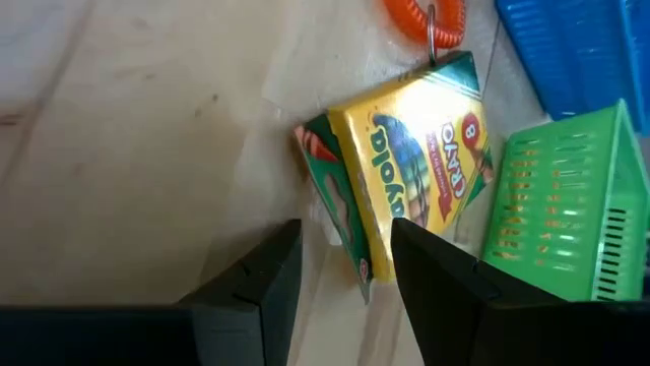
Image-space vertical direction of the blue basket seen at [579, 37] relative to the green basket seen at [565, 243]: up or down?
up
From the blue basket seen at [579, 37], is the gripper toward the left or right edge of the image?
left
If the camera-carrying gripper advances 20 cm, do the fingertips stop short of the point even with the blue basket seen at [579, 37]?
no
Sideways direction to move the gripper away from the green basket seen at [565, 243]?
left
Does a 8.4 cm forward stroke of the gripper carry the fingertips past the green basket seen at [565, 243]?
yes
